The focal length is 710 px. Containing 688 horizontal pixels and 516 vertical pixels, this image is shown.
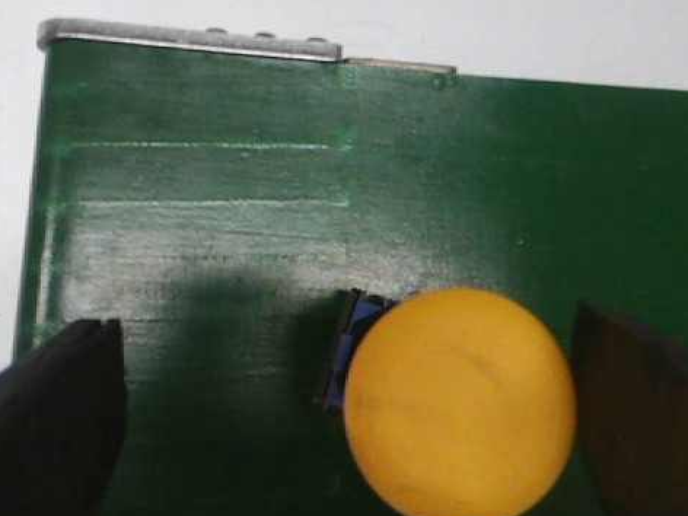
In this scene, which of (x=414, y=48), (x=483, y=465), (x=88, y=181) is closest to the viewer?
(x=483, y=465)

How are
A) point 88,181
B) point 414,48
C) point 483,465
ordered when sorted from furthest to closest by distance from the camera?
1. point 414,48
2. point 88,181
3. point 483,465

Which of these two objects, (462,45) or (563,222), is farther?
(462,45)

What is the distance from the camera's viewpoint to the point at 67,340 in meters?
0.10

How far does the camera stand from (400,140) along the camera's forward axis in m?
0.19

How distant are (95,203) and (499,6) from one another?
0.567ft

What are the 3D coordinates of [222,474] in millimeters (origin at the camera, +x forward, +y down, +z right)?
(184, 53, -30)

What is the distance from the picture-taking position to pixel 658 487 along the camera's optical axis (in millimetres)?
94

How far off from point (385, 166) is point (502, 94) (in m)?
0.04

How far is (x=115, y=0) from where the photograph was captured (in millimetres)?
252

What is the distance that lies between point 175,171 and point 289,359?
0.188 ft

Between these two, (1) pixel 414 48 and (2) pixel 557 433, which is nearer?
(2) pixel 557 433

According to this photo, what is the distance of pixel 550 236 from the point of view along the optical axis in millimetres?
198

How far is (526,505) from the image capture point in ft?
0.39

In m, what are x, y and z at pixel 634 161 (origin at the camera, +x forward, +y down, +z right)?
(0.202, -0.028, 0.083)

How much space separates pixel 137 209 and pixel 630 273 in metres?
0.14

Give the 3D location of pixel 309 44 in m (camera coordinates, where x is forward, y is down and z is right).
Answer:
(0.190, -0.058, -0.009)

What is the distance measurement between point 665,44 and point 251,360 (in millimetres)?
209

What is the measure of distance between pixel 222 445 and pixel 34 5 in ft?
0.56

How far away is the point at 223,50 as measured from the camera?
187mm

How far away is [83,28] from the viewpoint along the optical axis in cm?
18.3

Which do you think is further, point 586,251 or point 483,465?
point 586,251

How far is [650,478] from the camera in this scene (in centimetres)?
9.6
